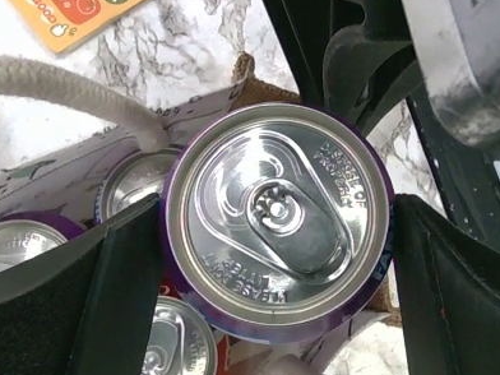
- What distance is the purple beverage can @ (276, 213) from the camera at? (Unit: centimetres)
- 12.1 cm
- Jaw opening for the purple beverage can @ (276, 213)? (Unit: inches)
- 2.2 in
